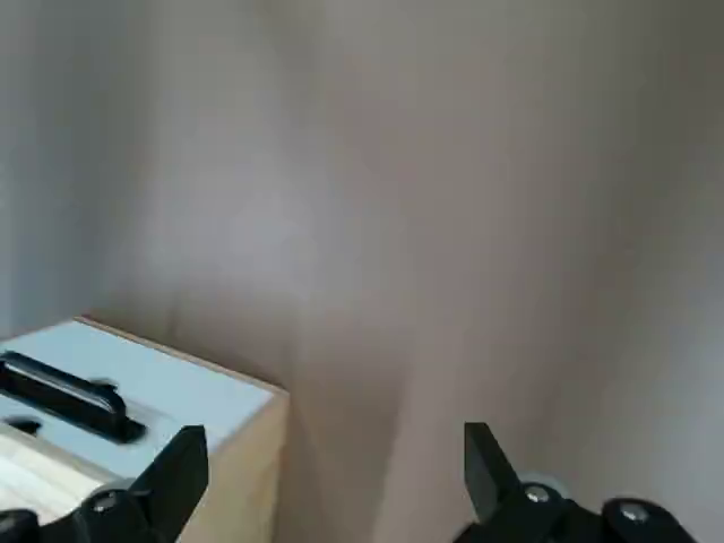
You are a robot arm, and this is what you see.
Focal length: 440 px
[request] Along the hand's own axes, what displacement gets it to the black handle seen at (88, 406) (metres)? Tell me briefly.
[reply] Move 0.254 m left, 0.102 m down and 0.247 m forward.
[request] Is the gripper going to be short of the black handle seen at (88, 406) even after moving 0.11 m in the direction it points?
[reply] yes
